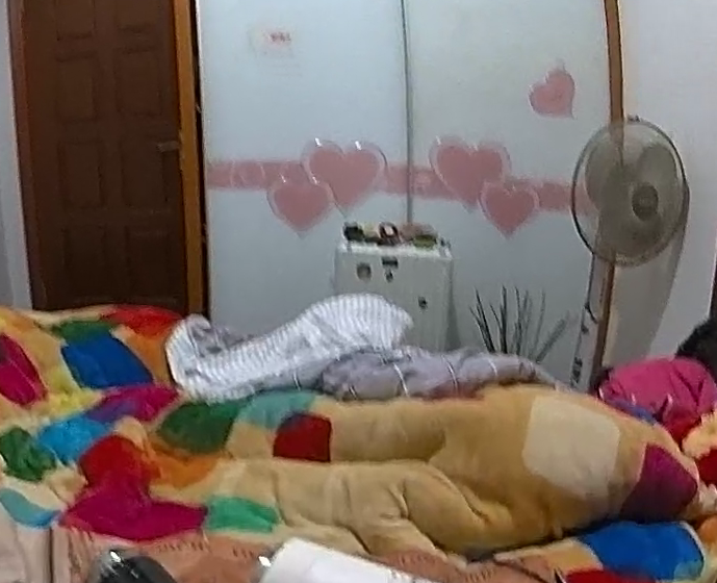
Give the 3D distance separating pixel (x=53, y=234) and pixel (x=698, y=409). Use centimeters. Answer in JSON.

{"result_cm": 268.0}

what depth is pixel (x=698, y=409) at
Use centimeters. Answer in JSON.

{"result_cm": 119.7}

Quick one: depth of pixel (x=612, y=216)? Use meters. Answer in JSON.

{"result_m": 1.756}

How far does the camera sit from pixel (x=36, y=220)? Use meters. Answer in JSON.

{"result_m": 2.749}

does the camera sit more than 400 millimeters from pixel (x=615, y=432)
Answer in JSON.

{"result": true}

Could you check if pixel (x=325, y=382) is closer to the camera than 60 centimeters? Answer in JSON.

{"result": false}

